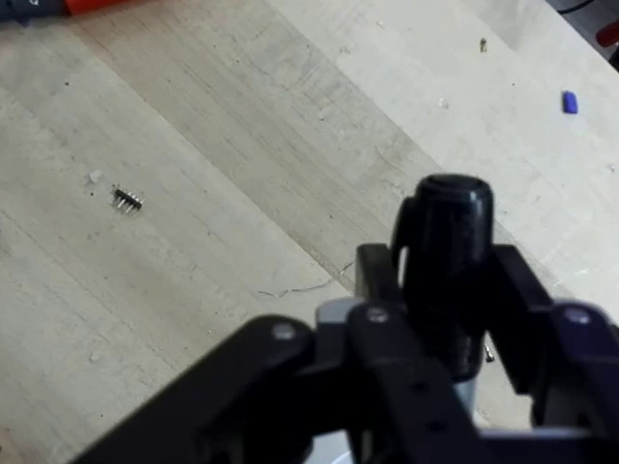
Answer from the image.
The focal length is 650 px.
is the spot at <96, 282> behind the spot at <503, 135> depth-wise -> no
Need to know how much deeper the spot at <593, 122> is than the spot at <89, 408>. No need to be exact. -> 3 in
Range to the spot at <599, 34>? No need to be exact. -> 28 in
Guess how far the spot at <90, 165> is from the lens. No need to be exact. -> 13 in
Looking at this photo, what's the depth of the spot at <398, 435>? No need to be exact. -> 3 in
